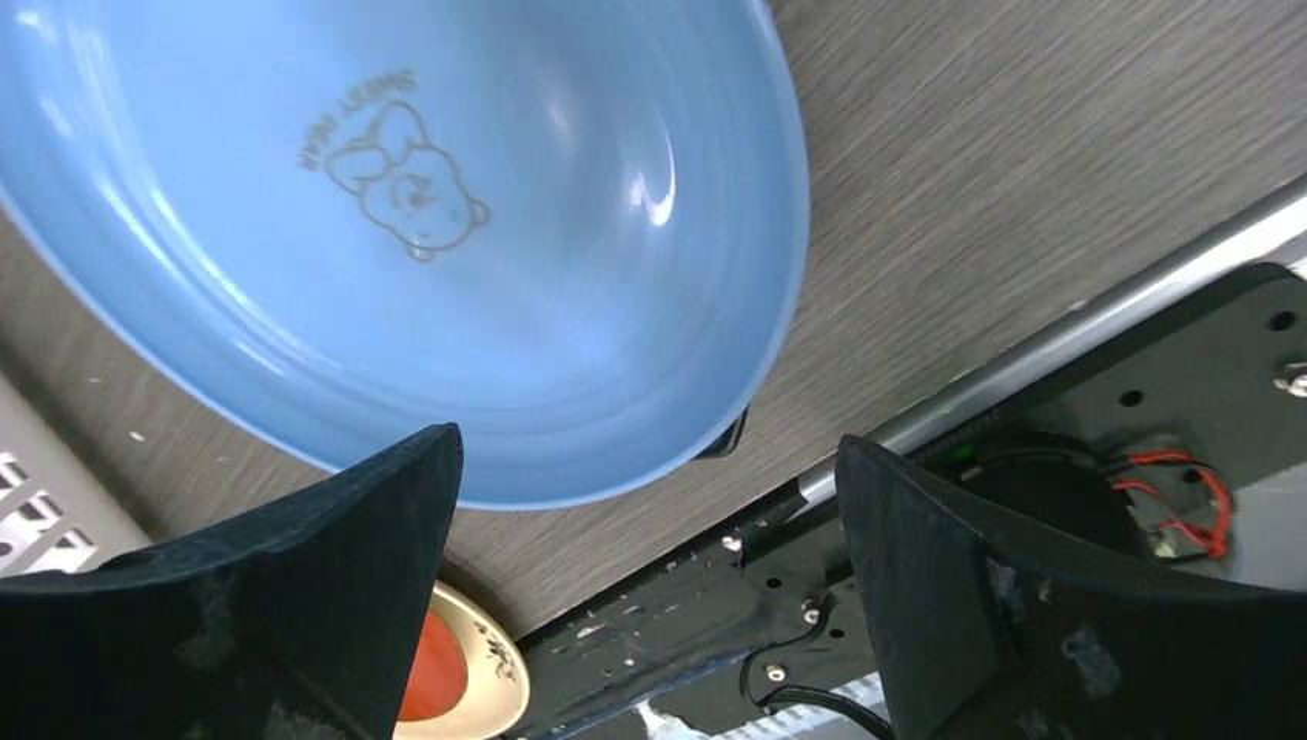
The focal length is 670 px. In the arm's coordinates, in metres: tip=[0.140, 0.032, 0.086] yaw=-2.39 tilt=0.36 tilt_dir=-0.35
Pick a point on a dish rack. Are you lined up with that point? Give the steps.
Dish rack: at (65, 524)
Spot straight below the gripper: (669, 360)
Error right in the image ≈ -0.248 m
Error up in the image ≈ -0.106 m
Image right, in the arm's axes = (cos(yaw), sin(yaw)) = (cos(-2.39), sin(-2.39)) = (-0.731, -0.683)
Image up, in the arm's axes = (-sin(yaw), cos(yaw)) = (0.683, -0.731)
Move = error right · image right + error up · image up = -0.248 · (-0.731, -0.683) + (-0.106) · (0.683, -0.731) = (0.109, 0.247) m
Target = tip + move = (0.140, 0.032) + (0.109, 0.247) = (0.249, 0.279) m
Distance to move = √(0.109² + 0.247²) = 0.270 m
Lined up (within 0.02 m)? 0.270 ≥ 0.02, so no
